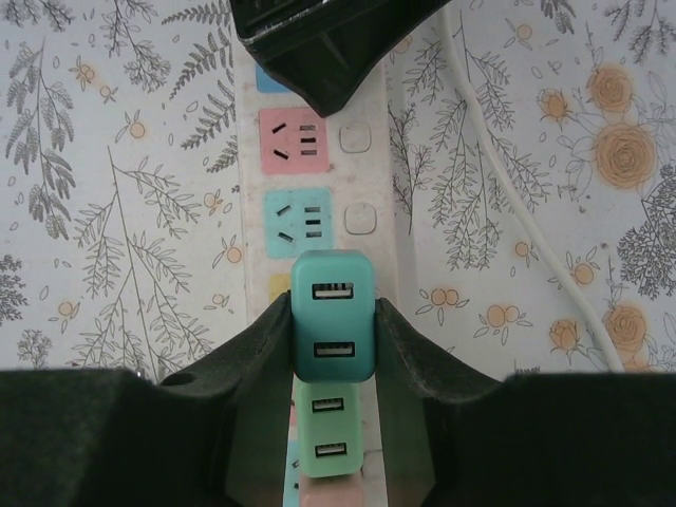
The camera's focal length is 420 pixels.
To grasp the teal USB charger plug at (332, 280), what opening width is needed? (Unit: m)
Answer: 0.025
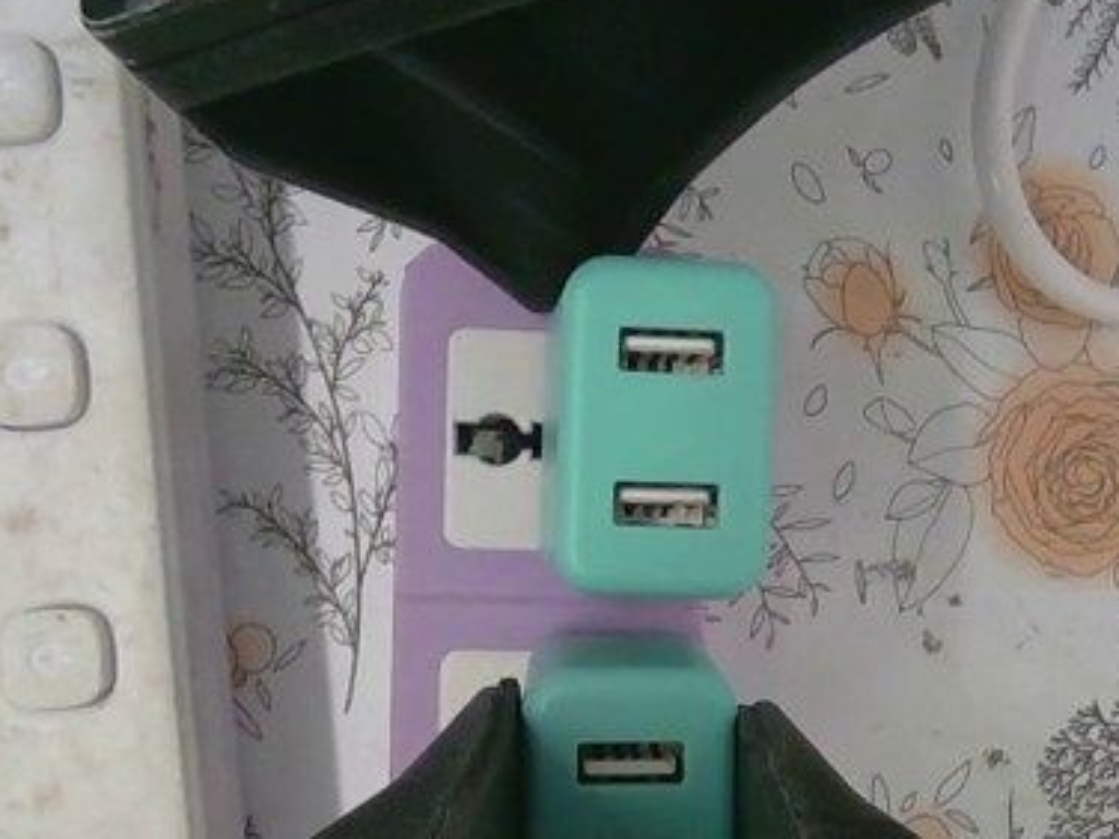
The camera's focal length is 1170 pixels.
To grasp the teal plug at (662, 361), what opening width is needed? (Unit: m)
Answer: 0.027
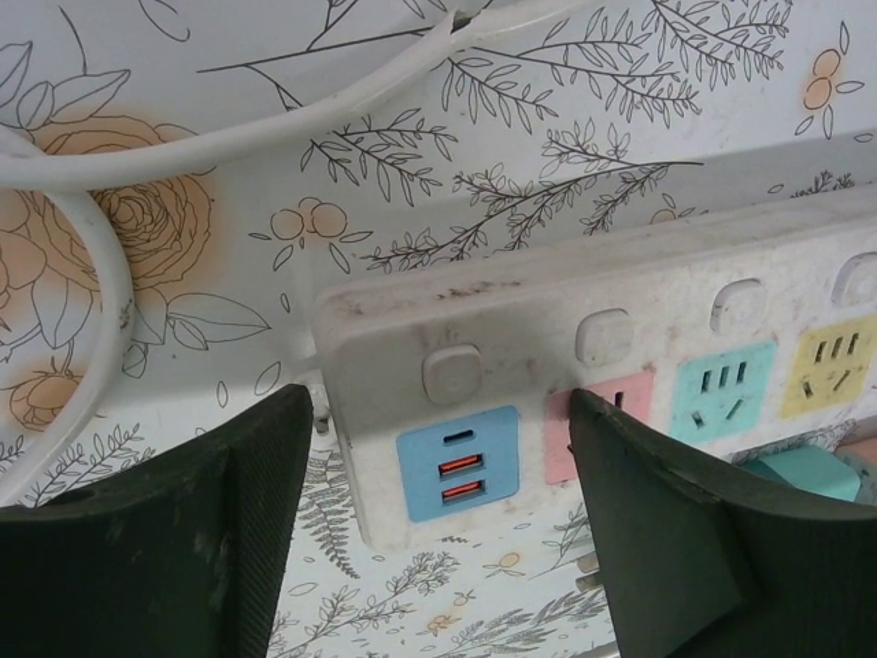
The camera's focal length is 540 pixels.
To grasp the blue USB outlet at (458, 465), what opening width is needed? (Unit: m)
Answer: 0.033
